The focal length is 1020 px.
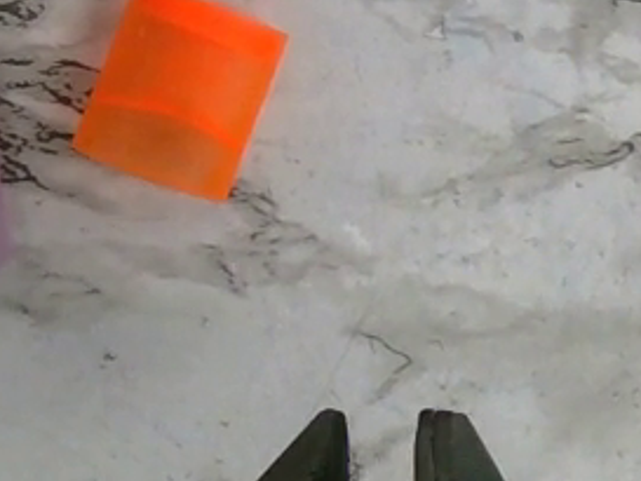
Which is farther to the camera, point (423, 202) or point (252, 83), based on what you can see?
point (423, 202)

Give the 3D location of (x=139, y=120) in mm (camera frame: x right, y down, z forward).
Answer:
(-28, -19, 168)

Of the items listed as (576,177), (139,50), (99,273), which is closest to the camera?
(139,50)

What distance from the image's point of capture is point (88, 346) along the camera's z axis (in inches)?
7.49

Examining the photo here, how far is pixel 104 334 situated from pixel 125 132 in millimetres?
42

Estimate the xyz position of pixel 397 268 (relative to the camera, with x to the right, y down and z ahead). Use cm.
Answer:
(1.6, 0.6, 20.7)

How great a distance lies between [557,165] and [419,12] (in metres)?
0.05

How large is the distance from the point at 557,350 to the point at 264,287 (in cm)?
7.2

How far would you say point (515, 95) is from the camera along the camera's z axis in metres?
0.20

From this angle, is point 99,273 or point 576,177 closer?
point 99,273

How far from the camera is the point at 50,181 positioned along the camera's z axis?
0.18 meters

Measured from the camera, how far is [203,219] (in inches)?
7.49

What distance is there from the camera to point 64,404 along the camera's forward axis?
0.19 m

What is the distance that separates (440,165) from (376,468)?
68mm

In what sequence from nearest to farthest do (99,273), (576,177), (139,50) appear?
(139,50) → (99,273) → (576,177)

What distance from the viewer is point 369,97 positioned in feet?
0.63

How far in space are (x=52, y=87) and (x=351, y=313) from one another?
7.1 cm

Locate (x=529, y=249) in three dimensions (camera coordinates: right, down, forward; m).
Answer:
(0.045, 0.002, 0.216)

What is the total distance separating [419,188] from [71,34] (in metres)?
0.07

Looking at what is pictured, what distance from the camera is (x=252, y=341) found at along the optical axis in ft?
0.66

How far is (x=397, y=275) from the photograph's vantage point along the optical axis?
0.680 feet

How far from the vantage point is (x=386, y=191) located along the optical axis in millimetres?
200

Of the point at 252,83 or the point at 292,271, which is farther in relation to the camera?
the point at 292,271
